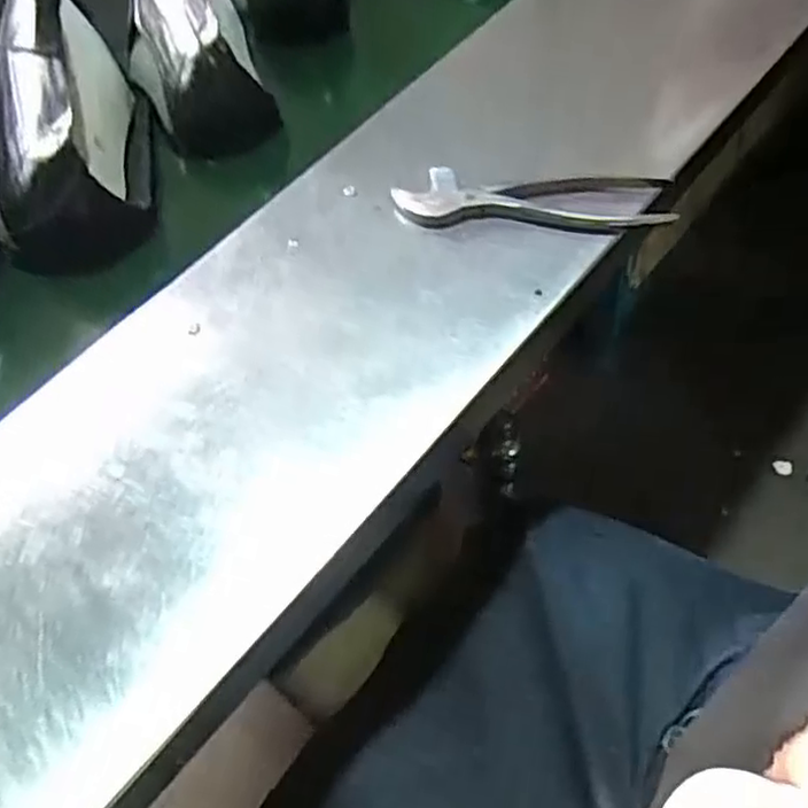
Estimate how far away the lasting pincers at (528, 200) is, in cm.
54.0
